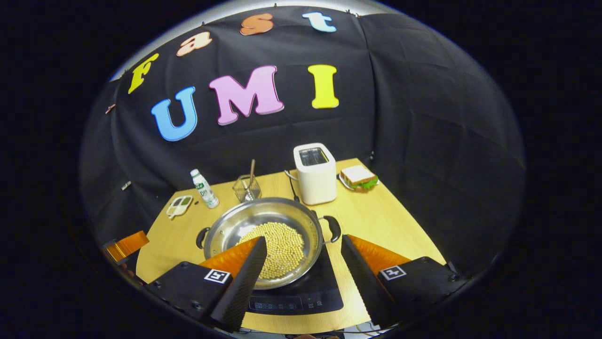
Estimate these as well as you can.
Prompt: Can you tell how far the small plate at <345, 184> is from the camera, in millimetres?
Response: ~557 millimetres

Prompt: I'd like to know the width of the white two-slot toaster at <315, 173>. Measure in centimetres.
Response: ~12.0 centimetres

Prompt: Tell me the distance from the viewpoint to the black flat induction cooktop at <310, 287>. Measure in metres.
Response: ~0.224 metres

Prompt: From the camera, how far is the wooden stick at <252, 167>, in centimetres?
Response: ~59.1 centimetres

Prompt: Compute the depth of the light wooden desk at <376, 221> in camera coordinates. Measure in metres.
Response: ~0.387 metres

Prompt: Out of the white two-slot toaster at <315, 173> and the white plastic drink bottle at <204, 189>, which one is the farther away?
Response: the white plastic drink bottle

